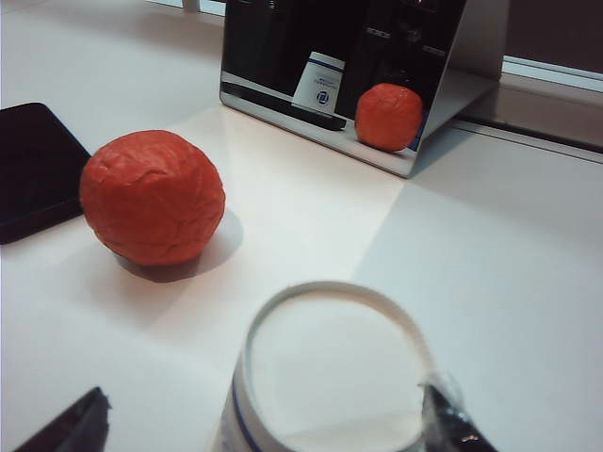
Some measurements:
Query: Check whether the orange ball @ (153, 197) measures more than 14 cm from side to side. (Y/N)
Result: N
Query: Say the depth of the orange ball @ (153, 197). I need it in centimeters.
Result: 20.8
